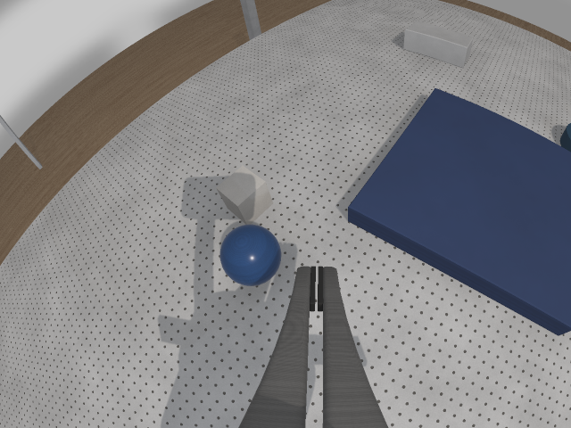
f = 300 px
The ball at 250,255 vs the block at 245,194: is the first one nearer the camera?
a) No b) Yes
b
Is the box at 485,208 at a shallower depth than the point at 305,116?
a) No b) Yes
b
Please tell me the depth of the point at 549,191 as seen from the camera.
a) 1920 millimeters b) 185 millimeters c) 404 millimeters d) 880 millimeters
b
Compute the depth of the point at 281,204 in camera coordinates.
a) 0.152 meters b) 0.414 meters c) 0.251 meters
c
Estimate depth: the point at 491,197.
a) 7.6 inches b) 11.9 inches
a
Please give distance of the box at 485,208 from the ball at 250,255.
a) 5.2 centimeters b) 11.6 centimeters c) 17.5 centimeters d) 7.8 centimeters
c
